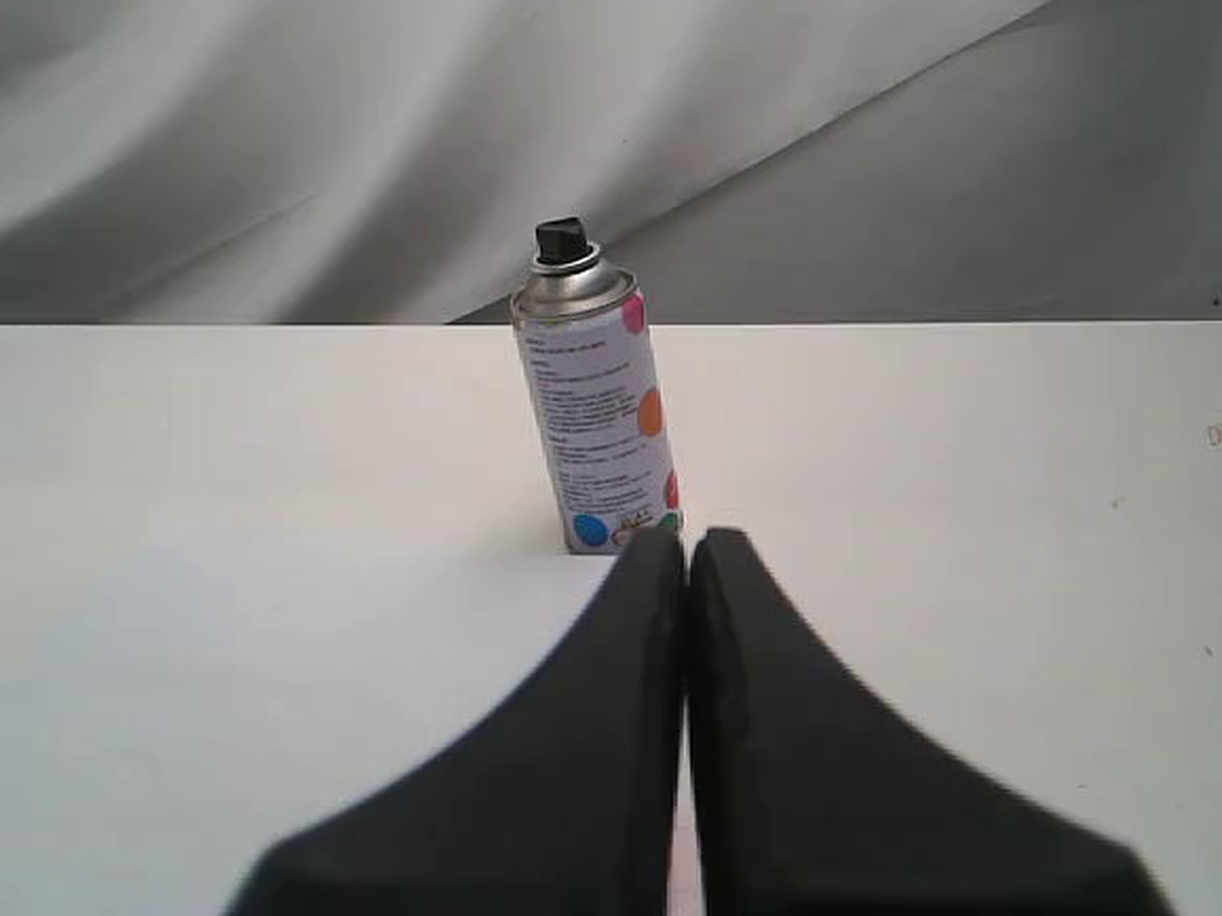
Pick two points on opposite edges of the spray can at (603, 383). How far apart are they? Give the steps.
True size ~ 5.8 cm
Edge pixels: (529, 397), (654, 374)
Size in pixels = sqrt((654 - 529)**2 + (397 - 374)**2) = 127 px
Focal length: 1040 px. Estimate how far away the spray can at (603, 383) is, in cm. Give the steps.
Distance from the camera = focal length * true size / size in pixels = 1040 * 5.8 / 127 = 47.5 cm
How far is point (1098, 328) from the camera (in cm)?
64.5
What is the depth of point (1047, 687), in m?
0.391
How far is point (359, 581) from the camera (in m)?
0.522
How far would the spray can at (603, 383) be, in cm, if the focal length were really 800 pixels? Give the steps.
Distance from the camera = focal length * true size / size in pixels = 800 * 5.8 / 127 = 36.5 cm
